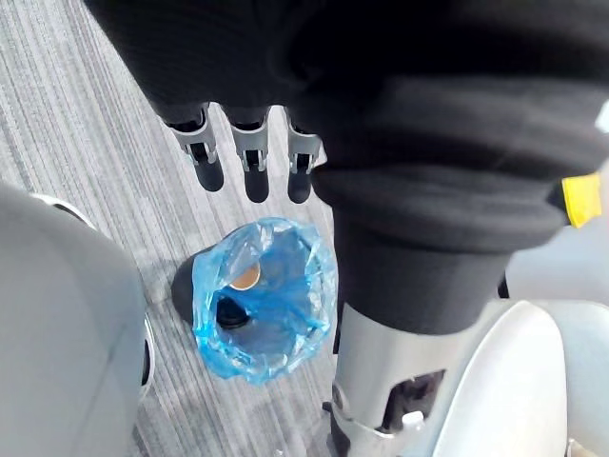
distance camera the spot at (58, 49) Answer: 51.7 centimetres
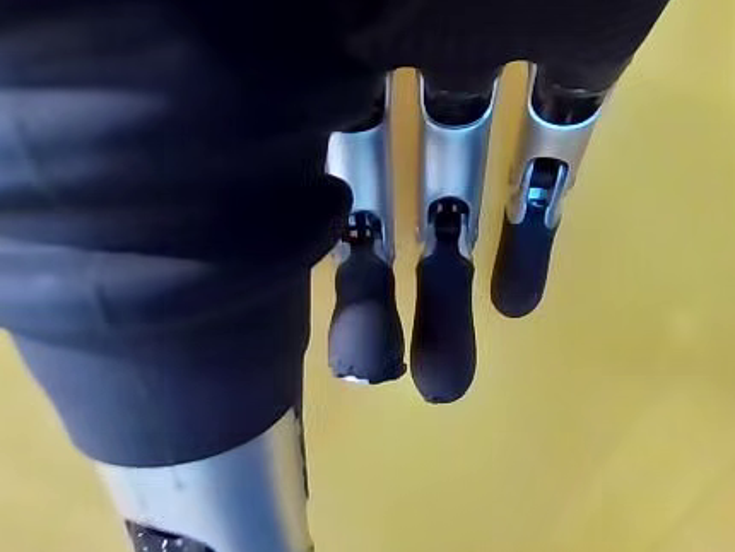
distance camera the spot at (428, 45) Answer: 6.8 centimetres
